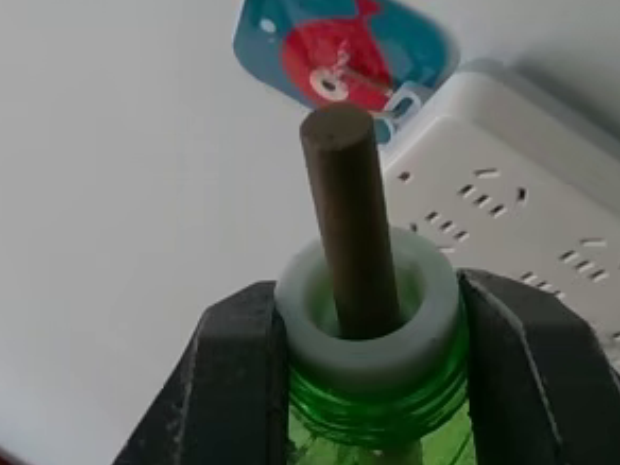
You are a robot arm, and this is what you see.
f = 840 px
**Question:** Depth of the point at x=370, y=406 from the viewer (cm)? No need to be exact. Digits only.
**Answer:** 9

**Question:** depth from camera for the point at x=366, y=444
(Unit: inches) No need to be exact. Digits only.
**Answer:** 4

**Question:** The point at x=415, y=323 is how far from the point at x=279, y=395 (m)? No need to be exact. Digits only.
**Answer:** 0.02

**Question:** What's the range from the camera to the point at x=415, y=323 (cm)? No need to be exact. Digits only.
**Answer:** 9

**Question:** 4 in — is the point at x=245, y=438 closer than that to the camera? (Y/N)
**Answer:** Y

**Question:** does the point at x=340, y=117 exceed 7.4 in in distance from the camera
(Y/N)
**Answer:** N

